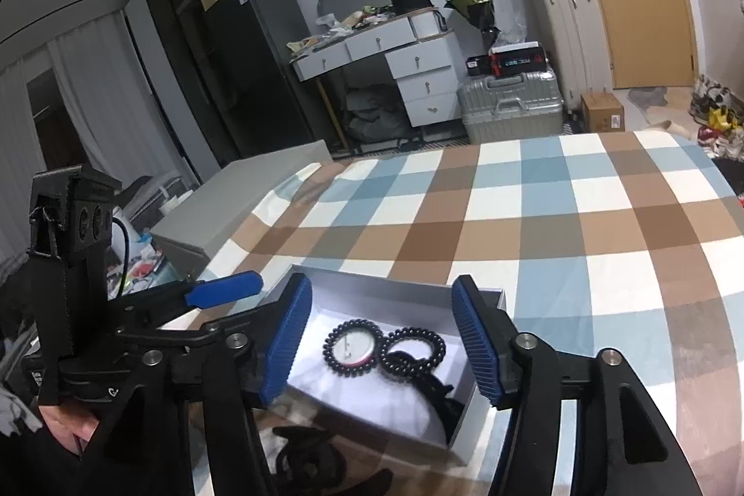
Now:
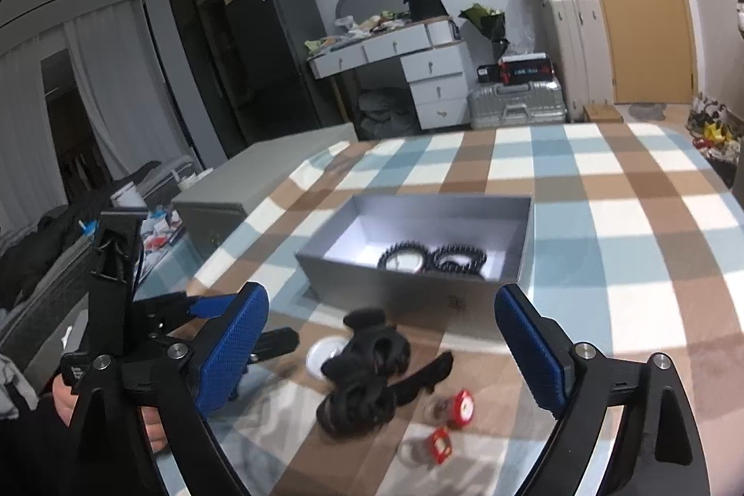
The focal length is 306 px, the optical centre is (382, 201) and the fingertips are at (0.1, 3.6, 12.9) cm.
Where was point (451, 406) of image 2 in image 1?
out of view
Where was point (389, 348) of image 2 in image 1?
[320, 463]
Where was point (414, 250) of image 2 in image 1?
[366, 330]
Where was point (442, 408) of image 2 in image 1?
out of view
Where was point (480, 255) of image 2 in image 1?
[440, 346]
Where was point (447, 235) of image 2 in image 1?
[404, 315]
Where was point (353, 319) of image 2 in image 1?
[285, 431]
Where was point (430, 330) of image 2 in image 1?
[369, 447]
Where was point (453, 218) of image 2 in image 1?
[410, 302]
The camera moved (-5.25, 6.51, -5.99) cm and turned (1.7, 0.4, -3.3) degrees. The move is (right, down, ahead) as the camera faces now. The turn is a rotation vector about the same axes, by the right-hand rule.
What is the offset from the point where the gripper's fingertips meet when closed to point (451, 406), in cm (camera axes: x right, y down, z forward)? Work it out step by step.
In image 1: out of view, so can't triangulate
Depth by eye: about 14.3 cm
Right of the camera: about 3.9 cm
Down from the camera: about 11.8 cm
Offset = (right, down, depth) - fingertips = (3.9, 11.8, 14.3) - (0.1, 3.6, 12.9) = (3.8, 8.2, 1.4) cm
Between the fingers? no
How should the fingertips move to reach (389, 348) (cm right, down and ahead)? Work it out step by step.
In image 1: (320, 463)
Lens distortion: too large to triangulate
Depth by eye: about 18.7 cm
Right of the camera: about 0.5 cm
Down from the camera: about 9.8 cm
Offset = (right, down, depth) - fingertips = (0.5, 9.8, 18.7) - (0.1, 3.6, 12.9) = (0.4, 6.2, 5.8) cm
Between the fingers? no
